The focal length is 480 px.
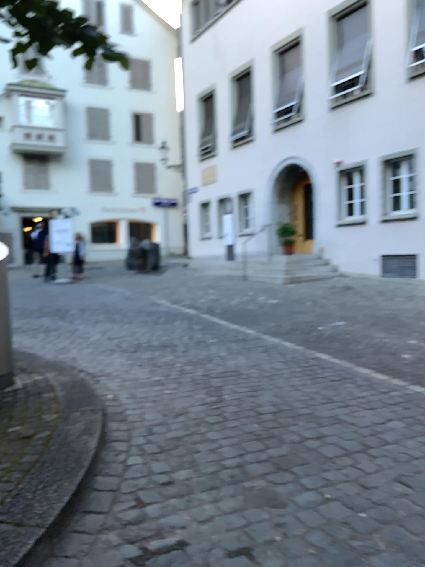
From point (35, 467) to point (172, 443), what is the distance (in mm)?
865

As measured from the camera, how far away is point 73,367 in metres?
4.28

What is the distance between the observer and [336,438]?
3146 millimetres

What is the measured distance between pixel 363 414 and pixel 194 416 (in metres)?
1.28

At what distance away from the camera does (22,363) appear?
4246 mm

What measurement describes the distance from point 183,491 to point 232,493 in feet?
0.80

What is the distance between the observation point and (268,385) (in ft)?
14.0

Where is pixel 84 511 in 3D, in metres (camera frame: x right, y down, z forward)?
(-0.57, 1.05, 2.15)

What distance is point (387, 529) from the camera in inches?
85.0

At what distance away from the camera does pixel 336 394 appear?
161 inches

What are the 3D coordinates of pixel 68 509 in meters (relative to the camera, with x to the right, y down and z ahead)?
(-0.63, 1.03, 2.13)

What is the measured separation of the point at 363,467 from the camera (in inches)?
108

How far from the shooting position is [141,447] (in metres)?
2.86

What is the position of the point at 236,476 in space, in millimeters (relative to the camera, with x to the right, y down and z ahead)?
(136, 1068, 2586)

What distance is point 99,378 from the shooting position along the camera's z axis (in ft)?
13.5
